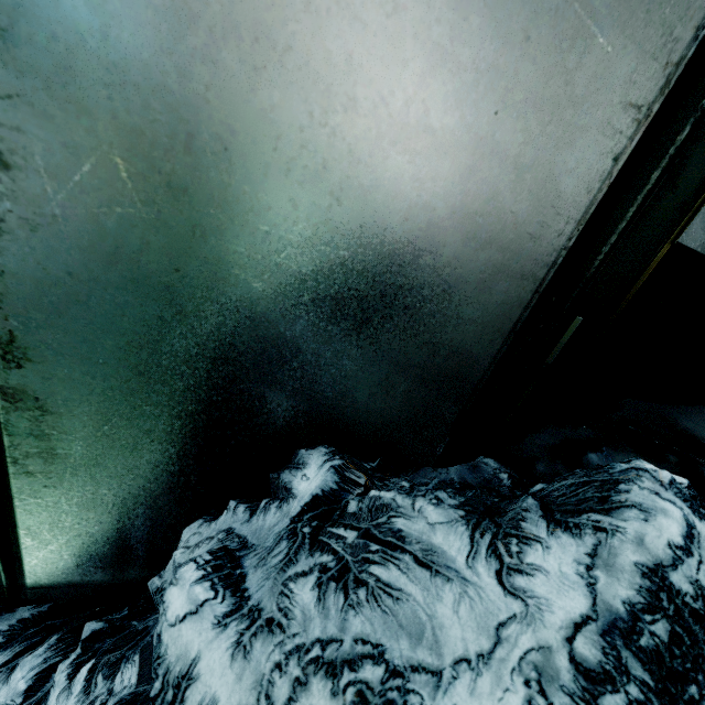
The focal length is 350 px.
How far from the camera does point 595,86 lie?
3.04ft

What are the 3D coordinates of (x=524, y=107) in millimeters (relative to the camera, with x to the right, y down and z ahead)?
(447, -635, 914)

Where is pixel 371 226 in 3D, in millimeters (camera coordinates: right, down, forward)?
(54, -353, 987)

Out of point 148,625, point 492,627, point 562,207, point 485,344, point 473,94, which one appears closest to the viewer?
point 492,627

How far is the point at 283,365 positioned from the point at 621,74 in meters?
1.24

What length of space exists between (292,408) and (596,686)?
0.99 meters

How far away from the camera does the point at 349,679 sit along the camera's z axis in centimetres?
52

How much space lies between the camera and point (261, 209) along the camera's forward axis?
899 mm

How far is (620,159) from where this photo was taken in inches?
41.4

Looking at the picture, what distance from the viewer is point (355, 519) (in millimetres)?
959

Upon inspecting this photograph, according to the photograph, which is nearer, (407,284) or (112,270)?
(112,270)

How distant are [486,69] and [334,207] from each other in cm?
48

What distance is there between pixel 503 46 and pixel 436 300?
647 mm

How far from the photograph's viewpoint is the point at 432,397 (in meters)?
1.41

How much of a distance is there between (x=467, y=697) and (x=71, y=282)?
1155 mm

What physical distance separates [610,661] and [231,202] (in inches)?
43.4

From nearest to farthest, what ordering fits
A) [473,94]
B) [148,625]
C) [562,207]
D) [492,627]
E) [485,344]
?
[492,627]
[473,94]
[562,207]
[485,344]
[148,625]

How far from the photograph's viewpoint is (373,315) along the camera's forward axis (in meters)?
1.14

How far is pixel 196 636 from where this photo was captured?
69 centimetres

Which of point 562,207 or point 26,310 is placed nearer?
point 26,310

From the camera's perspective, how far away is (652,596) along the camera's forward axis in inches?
21.5

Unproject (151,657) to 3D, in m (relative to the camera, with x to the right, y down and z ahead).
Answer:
(-0.66, 1.01, 1.17)
